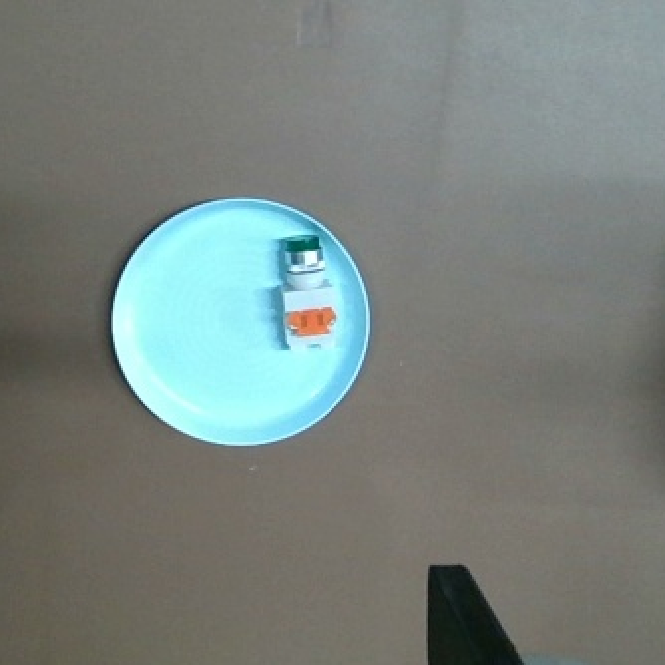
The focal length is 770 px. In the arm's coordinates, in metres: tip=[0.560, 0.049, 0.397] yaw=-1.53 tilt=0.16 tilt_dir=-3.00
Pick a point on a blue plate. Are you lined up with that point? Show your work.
Blue plate: pixel (204, 357)
Going straight down, the gripper lands at: (229, 245)
Offset right in the picture ~ -0.021 m
Offset up in the picture ~ -0.084 m
Picture right, in the arm's axes = (cos(yaw), sin(yaw)) = (cos(-1.53), sin(-1.53)) = (0.041, -0.999)
Picture up, in the arm's axes = (-sin(yaw), cos(yaw)) = (0.999, 0.041)
Move = offset right * picture right + offset up * picture up = -0.021 * (0.041, -0.999) + (-0.084) * (0.999, 0.041) = (-0.085, 0.018) m
Goal = tip + move = (0.560, 0.049) + (-0.085, 0.018) = (0.475, 0.067) m
Distance to move = sqrt((-0.085)**2 + 0.018**2) = 0.087 m
Lined up (within 0.02 m)? 0.087 >= 0.02, so no
